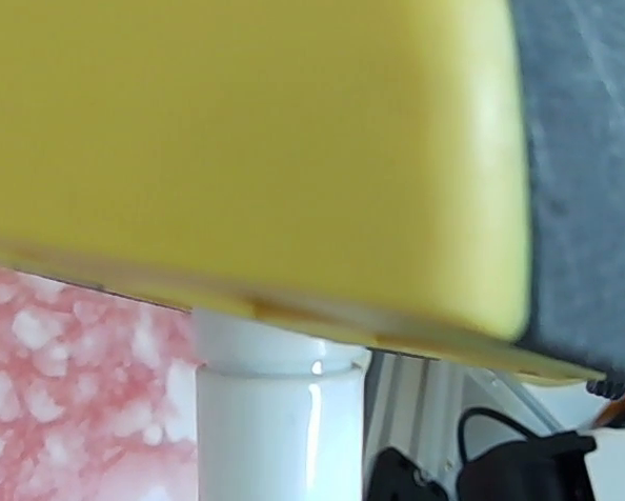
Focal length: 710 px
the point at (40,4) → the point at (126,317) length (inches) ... 15
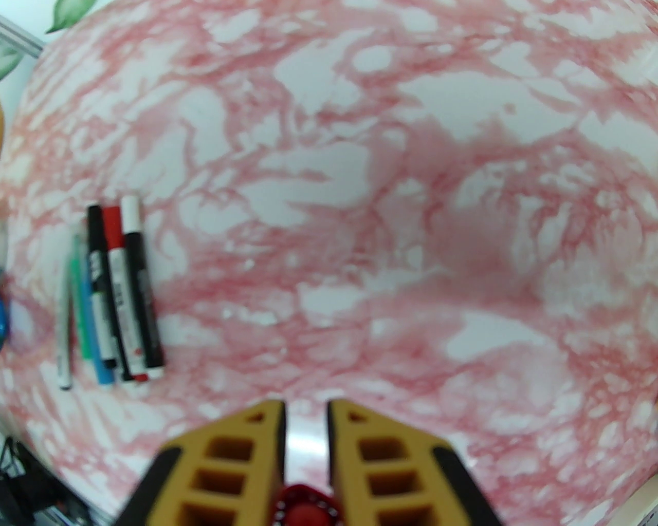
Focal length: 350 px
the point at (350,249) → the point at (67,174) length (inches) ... 13
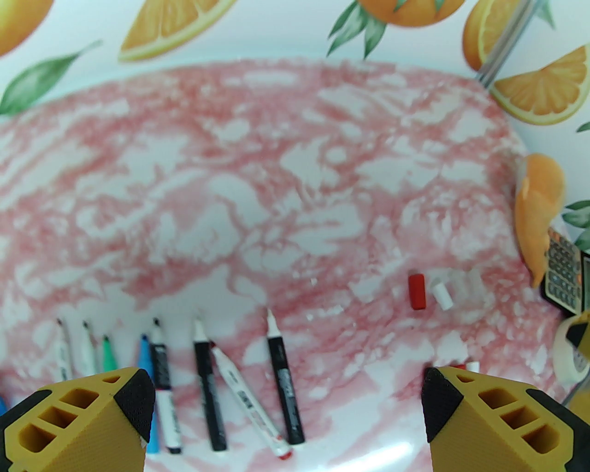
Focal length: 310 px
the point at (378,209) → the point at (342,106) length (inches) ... 7
